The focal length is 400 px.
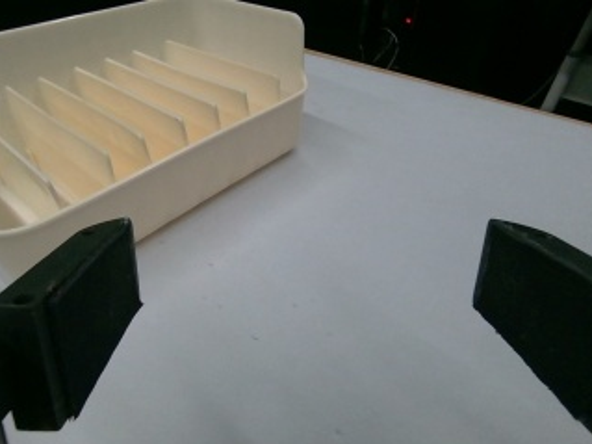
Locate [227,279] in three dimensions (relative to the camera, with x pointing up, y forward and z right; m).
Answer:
(-0.031, 0.215, -0.037)

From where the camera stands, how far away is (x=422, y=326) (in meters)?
0.20

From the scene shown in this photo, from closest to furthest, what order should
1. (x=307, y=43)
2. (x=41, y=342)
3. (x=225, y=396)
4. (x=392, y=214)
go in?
(x=41, y=342)
(x=225, y=396)
(x=392, y=214)
(x=307, y=43)

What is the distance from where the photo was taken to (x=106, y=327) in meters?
0.08

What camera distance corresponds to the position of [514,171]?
0.30m

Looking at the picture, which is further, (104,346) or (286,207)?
(286,207)

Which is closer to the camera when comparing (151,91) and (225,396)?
(225,396)

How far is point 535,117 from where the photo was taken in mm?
370

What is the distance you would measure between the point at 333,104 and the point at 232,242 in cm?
20.0

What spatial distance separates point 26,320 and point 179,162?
165 mm

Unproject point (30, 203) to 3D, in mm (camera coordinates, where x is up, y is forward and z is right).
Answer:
(11, 236, -163)

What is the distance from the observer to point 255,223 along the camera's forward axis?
0.25 meters

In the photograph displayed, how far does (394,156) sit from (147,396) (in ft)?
0.78

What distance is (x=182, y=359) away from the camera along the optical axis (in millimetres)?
179

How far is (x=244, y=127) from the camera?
24.2 cm

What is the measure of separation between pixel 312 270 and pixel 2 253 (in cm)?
15.0

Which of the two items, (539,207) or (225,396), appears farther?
(539,207)

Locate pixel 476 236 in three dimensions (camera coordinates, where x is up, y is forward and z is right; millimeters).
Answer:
(-9, 250, 108)

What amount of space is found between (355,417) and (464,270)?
0.11m

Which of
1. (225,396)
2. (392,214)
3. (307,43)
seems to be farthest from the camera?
(307,43)

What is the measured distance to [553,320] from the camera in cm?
7.6

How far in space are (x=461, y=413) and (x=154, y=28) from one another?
325mm

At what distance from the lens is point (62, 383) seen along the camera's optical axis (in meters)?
0.06
